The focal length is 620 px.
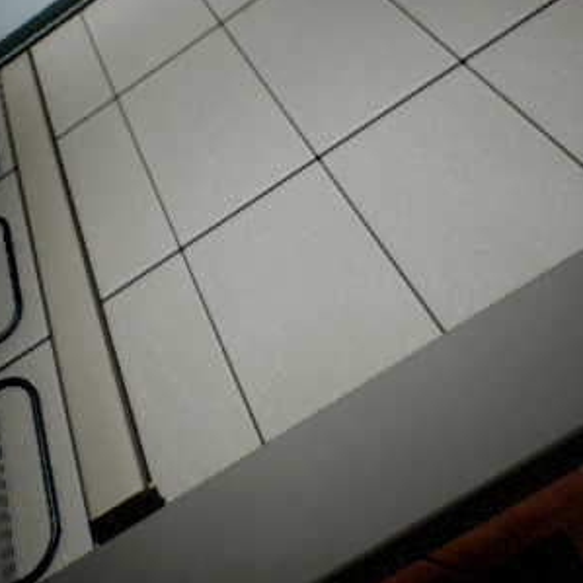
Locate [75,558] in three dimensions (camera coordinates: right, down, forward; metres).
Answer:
(-0.53, 0.63, 1.59)

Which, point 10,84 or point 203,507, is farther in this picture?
point 10,84

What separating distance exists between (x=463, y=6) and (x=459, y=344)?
3.45 ft

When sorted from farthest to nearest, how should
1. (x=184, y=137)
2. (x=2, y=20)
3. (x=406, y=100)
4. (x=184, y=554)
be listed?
(x=2, y=20), (x=184, y=137), (x=406, y=100), (x=184, y=554)

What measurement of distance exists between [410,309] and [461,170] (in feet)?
1.28

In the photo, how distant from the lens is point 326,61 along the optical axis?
6.32ft

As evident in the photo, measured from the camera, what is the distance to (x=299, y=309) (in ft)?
5.33

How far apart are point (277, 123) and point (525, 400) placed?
1.06 meters

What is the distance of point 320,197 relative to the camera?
1731 millimetres

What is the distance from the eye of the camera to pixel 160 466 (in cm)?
160

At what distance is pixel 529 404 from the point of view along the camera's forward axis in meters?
1.32

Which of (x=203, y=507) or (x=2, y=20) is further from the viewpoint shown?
(x=2, y=20)

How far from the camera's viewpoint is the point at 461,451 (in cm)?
134

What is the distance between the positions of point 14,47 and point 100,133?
0.62 meters

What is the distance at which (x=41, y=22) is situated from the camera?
2.33 metres

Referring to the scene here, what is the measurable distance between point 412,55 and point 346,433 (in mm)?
1101

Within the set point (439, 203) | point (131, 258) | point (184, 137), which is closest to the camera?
point (439, 203)

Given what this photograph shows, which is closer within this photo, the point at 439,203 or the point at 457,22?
the point at 439,203

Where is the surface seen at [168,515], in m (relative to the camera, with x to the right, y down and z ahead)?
(-0.29, 0.50, 1.51)

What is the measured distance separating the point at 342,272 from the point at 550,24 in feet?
2.93

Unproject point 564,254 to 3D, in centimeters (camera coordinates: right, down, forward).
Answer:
(60, -9, 144)

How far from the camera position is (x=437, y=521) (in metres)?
1.34

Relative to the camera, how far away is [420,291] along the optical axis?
152 cm
